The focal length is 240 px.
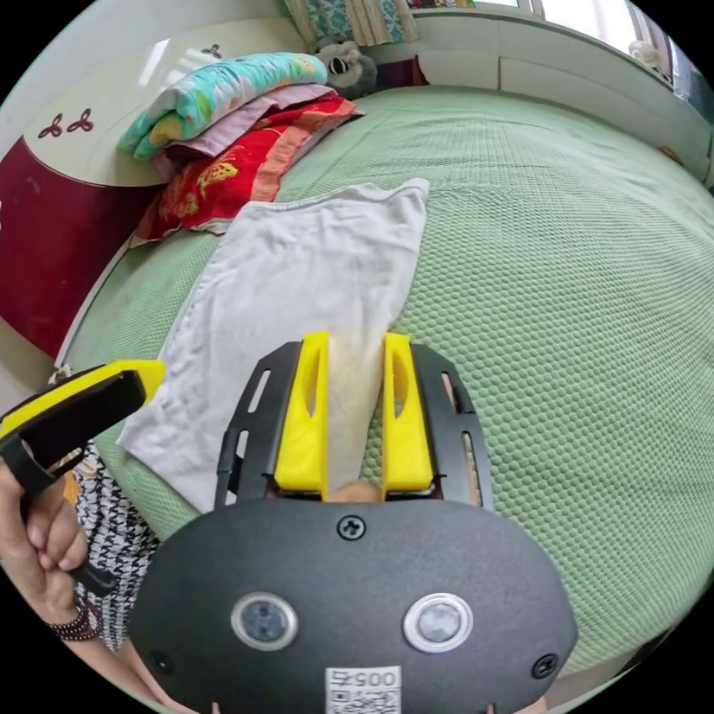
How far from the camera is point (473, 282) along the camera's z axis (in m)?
0.178

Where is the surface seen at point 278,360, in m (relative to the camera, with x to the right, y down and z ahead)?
(-0.032, 0.002, 0.097)

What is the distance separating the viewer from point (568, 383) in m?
0.131

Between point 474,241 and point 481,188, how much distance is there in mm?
111

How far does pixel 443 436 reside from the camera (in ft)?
0.232

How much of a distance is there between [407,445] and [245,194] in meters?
0.467

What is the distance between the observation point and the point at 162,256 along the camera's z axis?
401 millimetres

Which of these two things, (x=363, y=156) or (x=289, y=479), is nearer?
(x=289, y=479)

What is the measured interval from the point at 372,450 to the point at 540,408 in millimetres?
116

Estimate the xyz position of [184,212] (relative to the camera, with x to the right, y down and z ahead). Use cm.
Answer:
(-37.0, -30.2, 38.0)

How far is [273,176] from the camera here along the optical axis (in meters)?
0.360

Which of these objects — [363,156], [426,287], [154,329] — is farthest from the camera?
[363,156]

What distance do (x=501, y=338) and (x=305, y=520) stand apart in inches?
6.57

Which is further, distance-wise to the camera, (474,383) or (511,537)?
(474,383)

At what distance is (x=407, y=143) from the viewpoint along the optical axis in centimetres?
34.0

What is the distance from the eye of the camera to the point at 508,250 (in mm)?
182

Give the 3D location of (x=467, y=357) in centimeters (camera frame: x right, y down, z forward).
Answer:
(7.7, 0.1, 15.8)

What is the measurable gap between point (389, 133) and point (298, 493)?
62.2cm

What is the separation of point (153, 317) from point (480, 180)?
0.512m

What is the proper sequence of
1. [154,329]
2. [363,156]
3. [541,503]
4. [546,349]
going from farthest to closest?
[363,156] > [154,329] > [546,349] > [541,503]

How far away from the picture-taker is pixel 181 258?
35.5 cm

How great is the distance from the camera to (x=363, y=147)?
37.0 centimetres
